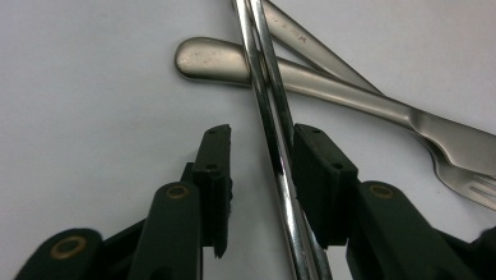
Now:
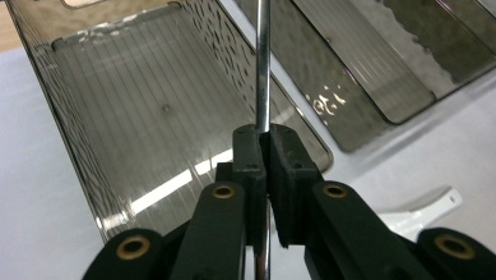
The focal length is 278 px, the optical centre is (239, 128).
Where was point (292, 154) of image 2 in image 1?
on the gripper
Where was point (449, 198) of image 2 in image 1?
out of view
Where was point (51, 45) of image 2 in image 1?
out of view
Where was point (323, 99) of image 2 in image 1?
out of view
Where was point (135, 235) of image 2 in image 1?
on the gripper
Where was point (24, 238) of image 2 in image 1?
out of view
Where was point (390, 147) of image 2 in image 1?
out of view
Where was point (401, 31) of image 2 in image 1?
out of view
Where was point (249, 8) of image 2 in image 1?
out of view
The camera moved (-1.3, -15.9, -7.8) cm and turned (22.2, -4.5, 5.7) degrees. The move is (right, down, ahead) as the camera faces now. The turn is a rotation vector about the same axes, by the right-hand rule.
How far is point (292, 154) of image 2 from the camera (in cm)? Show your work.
In image 1: it moves with the camera, so can't triangulate
Depth by eye ~ 8.2 cm
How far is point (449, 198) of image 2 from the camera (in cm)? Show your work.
In image 1: out of view, so can't triangulate
Depth by eye ~ 27.6 cm
